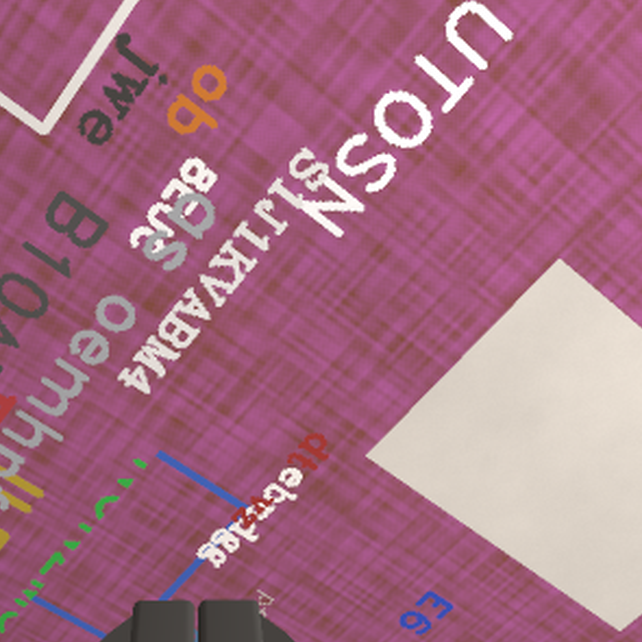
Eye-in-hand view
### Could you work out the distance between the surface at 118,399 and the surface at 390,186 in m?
Between the surface at 118,399 and the surface at 390,186, the distance is 0.099m.

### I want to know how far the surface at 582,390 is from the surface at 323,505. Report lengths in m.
The straight-line distance between the surface at 582,390 and the surface at 323,505 is 0.086m.

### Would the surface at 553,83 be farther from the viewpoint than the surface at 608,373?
no

